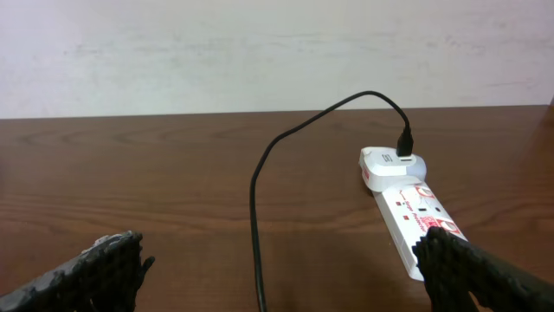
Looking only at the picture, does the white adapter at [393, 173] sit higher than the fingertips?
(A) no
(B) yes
B

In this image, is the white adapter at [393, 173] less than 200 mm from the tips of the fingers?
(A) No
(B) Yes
A

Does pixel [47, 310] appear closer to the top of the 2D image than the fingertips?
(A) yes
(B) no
B

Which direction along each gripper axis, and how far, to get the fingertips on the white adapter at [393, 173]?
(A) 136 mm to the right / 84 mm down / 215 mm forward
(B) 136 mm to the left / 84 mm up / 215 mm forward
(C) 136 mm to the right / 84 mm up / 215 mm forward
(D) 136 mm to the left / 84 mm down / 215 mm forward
A

